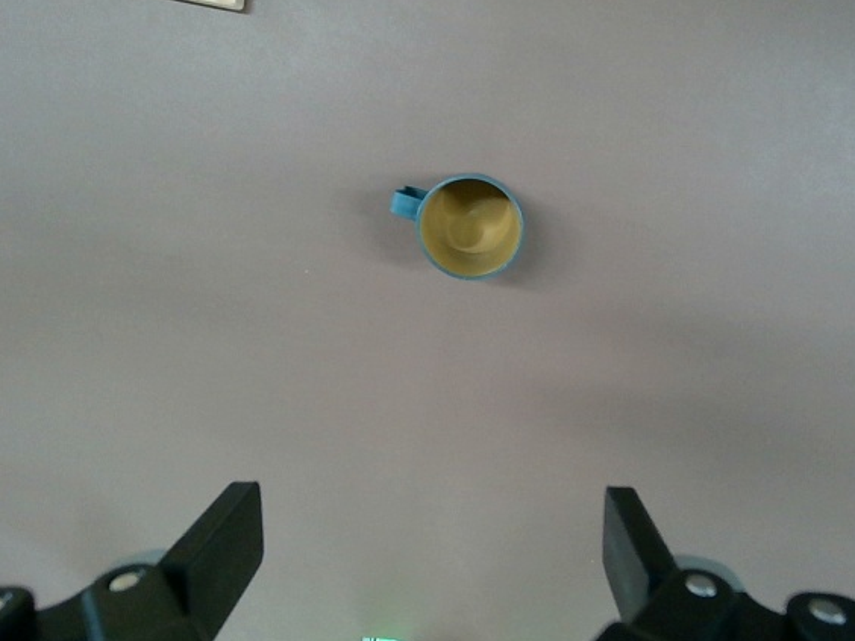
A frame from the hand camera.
What side-to-side motion aligns the claw with the handle at (x=407, y=199)? No need to be exact.
=> 4cm left to line up with the handle at (x=407, y=199).
What is the forward (approach-axis) distance from the jaw tips to the cup at (x=467, y=218)? No need to be exact.
=> About 40cm.
Which way should you move, and how far in each direction, so you point directly at the cup at (x=467, y=218)? No need to be exact.
=> 1cm right and 8cm up, roughly.
How far does the arm still need to advance before the fingertips are even with the handle at (x=407, y=199)? No need to be exact.
=> 31cm in the pointing direction.
